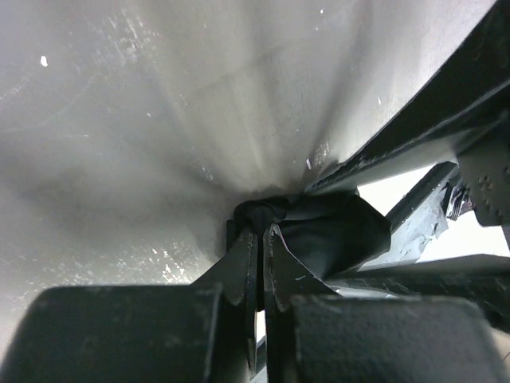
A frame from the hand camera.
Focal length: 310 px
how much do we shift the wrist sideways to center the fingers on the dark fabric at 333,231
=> Approximately 4 centimeters right.
